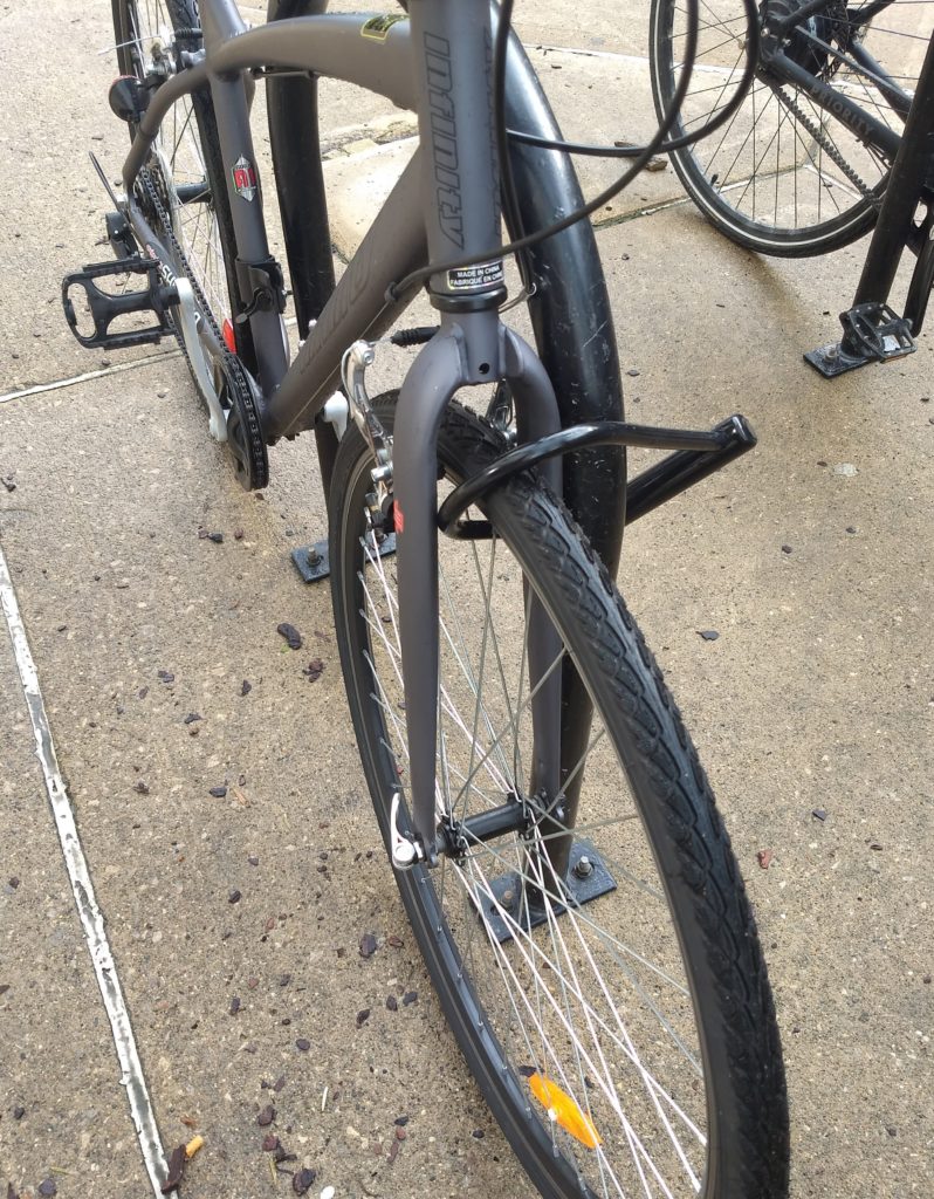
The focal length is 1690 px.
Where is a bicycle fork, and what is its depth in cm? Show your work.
Location: (417, 546)
Edge pixels: (432, 857), (465, 315)
Apparent size = √((465 − 432)² + (857 − 315)²) = 543 px
True size ≈ 41.9 cm
Distance = focal length × true size / apparent size = 1690 × 41.9 / 543 = 130.4 cm
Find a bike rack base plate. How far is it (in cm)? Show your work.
Location: (537, 912)
Edge pixels: (481, 918), (605, 868)
Apparent size = √((605 − 481)² + (918 − 868)²) = 134 px
True size ≈ 13.9 cm
Distance = focal length × true size / apparent size = 1690 × 13.9 / 134 = 175.3 cm
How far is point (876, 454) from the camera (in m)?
2.252
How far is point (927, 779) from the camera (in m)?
1.851
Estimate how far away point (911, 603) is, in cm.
204.6
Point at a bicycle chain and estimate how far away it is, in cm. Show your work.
Location: (228, 361)
Edge pixels: (146, 166), (266, 484)
Apparent size = √((266 − 146)² + (484 − 166)²) = 340 px
True size ≈ 36.9 cm
Distance = focal length × true size / apparent size = 1690 × 36.9 / 340 = 183.4 cm
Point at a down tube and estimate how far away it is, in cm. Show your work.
Location: (355, 306)
Edge pixels: (274, 438), (420, 152)
Apparent size = √((420 − 274)² + (438 − 152)²) = 321 px
True size ≈ 28.5 cm
Distance = focal length × true size / apparent size = 1690 × 28.5 / 321 = 150.0 cm
